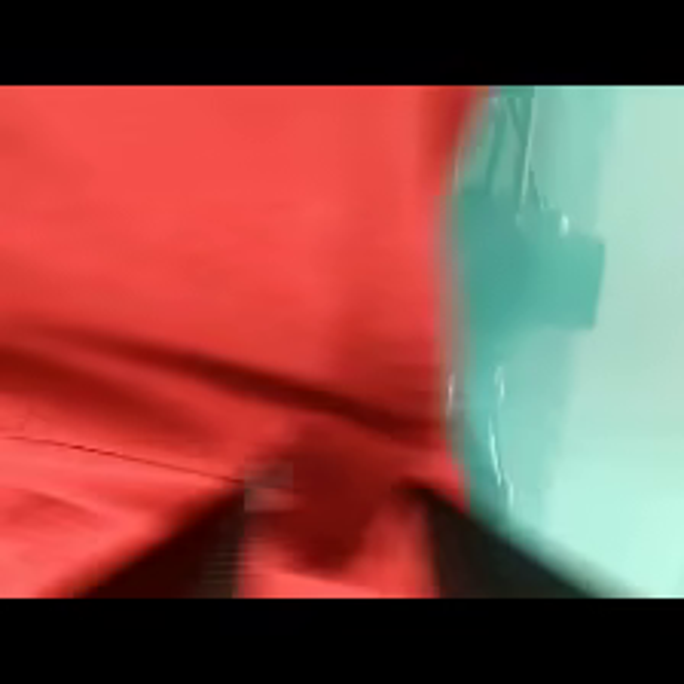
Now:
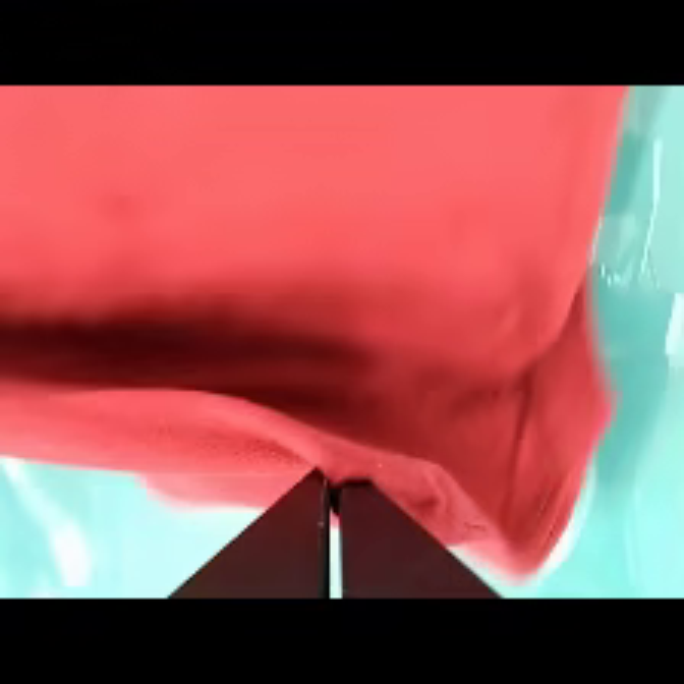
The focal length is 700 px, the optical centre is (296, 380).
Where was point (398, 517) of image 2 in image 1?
on the gripper
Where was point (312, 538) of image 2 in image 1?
on the gripper
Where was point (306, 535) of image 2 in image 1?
on the gripper
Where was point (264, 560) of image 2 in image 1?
on the gripper
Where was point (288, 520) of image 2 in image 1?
on the gripper
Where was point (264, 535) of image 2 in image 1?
on the gripper
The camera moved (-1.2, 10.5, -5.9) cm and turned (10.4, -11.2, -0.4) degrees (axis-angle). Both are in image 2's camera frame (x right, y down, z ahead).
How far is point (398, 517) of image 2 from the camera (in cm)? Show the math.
Same point in image 1: it moves with the camera, so can't triangulate
Depth by eye ≈ 13.6 cm
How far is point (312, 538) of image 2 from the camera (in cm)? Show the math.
Same point in image 1: it moves with the camera, so can't triangulate
Depth by eye ≈ 12.7 cm
